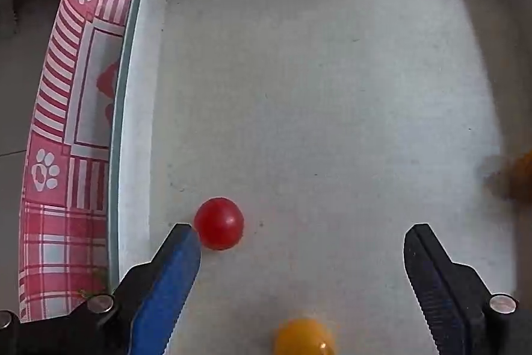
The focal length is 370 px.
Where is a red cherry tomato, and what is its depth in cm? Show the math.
Position in the image: (219, 220)
Opposite edges: (207, 200), (230, 246)
Apparent size = sqrt((230 - 207)**2 + (246 - 200)**2) = 51 px
Real size ~ 2.2 cm
Depth = focal length * real size / apparent size = 370 * 2.2 / 51 = 16.0 cm
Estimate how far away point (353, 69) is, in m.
0.175
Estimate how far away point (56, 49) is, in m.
0.141
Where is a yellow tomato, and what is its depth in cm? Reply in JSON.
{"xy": [303, 342], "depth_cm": 12.5}
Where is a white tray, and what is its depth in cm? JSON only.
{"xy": [346, 87], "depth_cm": 17.3}
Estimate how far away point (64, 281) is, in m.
0.135
